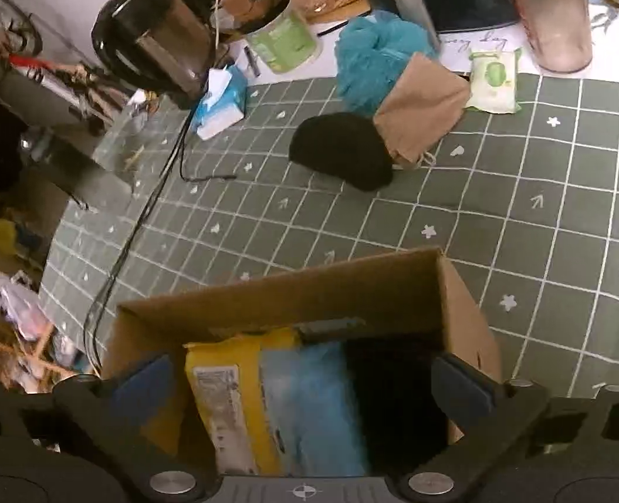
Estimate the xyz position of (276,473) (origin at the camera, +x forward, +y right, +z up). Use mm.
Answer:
(274, -23, -152)

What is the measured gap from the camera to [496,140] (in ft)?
1.30

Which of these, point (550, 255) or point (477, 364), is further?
point (550, 255)

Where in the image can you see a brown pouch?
[418,105]

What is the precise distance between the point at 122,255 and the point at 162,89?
29.9 centimetres

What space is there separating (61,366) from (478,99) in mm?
1786

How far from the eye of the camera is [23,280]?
160.1 cm

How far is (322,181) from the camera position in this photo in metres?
0.49

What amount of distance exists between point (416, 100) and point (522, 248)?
0.19 m

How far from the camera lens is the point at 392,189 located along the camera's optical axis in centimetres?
43.5

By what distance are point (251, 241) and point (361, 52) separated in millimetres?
245

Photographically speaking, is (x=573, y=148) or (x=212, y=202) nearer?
(x=573, y=148)

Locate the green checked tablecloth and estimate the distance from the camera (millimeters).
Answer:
[603,196], 310 millimeters

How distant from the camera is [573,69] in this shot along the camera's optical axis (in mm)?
362

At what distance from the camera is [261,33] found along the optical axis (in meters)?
0.57

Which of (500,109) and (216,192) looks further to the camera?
(216,192)

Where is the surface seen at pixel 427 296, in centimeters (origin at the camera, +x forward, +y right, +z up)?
(22.8, 6.3, -2.4)

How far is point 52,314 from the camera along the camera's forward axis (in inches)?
28.14

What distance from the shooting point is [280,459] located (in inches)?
10.70
